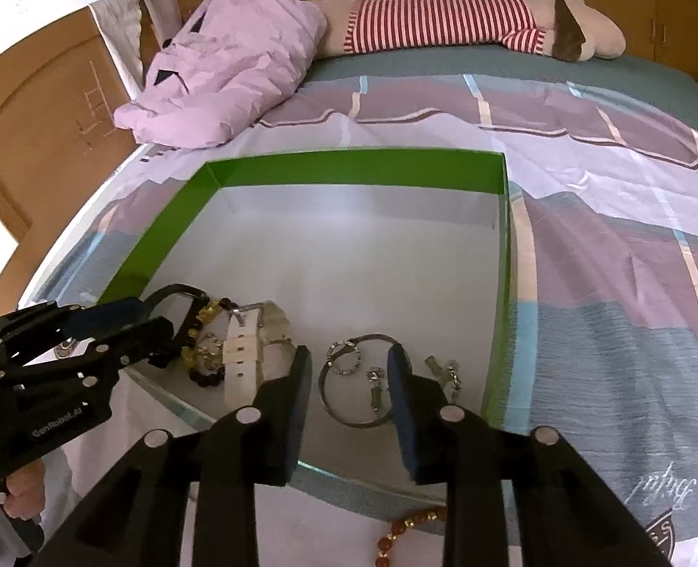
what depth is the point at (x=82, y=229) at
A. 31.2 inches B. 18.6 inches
B

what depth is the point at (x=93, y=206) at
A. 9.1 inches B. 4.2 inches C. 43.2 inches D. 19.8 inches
D

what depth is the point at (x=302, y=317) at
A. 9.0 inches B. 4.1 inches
A

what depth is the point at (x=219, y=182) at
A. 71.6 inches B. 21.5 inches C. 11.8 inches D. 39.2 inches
C

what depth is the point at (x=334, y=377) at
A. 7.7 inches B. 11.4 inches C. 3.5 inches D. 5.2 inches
A

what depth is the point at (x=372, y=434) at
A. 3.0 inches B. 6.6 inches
B

